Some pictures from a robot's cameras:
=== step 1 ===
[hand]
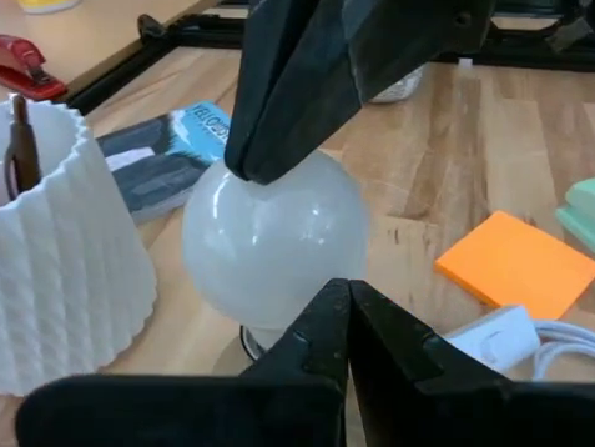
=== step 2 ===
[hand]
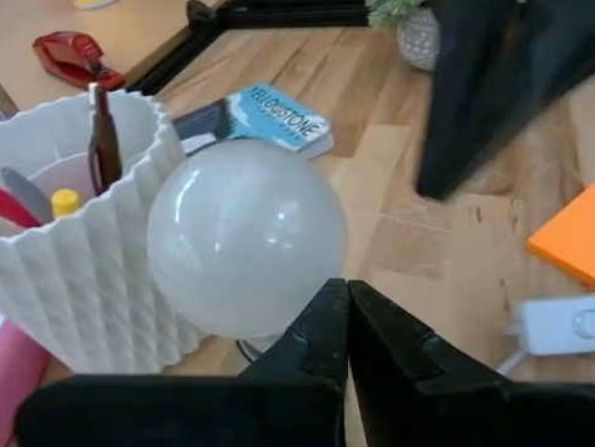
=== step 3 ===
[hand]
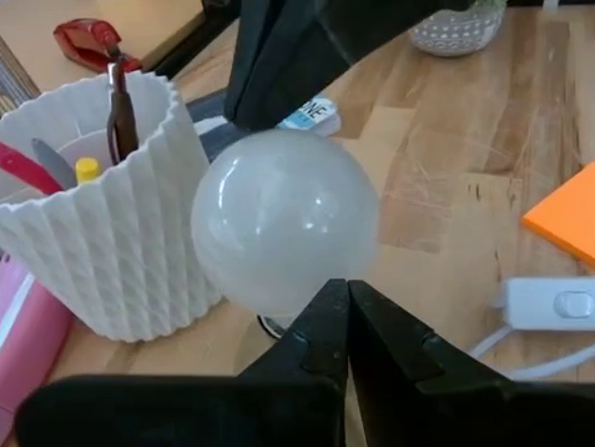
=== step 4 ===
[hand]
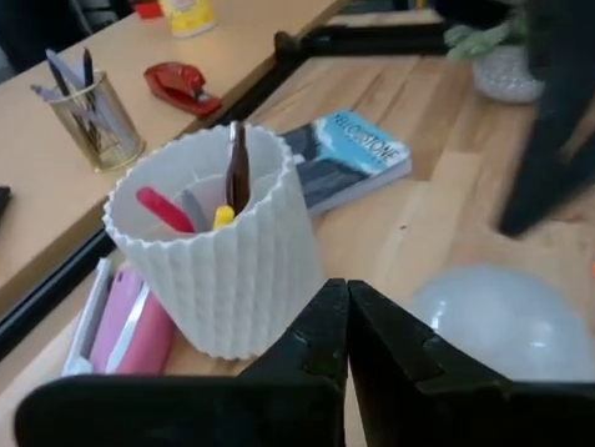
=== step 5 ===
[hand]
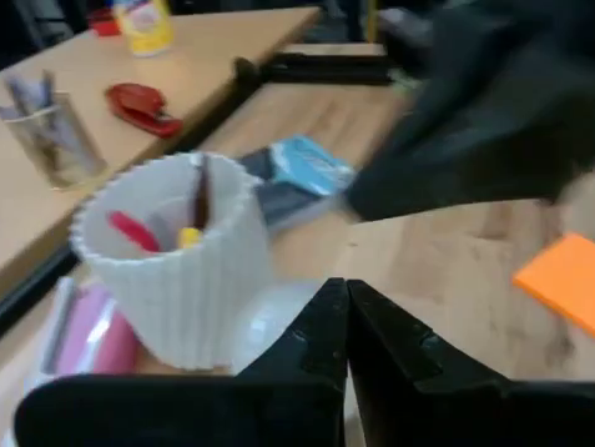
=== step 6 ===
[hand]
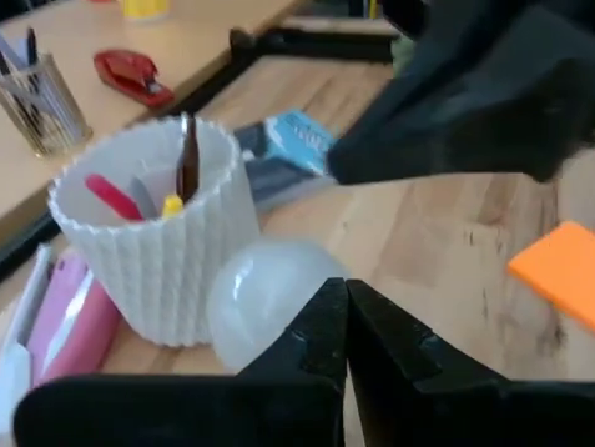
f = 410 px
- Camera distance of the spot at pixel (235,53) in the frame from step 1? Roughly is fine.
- roughly 574 millimetres
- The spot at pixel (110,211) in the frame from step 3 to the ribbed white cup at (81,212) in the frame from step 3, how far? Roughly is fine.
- roughly 11 millimetres
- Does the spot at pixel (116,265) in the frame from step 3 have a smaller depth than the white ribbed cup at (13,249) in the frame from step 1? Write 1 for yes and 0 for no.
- 0
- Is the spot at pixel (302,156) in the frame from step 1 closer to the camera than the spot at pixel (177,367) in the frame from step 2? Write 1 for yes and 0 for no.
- 1
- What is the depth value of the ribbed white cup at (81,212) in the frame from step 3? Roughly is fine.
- roughly 169 millimetres
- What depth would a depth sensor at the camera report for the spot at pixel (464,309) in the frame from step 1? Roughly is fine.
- roughly 246 millimetres
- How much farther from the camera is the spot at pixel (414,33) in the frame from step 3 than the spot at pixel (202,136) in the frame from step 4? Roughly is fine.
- 129 millimetres
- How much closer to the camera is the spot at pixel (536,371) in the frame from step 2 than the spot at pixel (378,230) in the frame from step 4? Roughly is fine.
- 149 millimetres
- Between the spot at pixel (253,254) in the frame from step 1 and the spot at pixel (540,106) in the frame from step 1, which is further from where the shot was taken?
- the spot at pixel (540,106) in the frame from step 1
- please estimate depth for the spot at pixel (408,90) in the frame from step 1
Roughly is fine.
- roughly 426 millimetres
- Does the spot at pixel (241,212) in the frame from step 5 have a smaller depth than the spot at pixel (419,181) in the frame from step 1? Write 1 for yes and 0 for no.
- 1
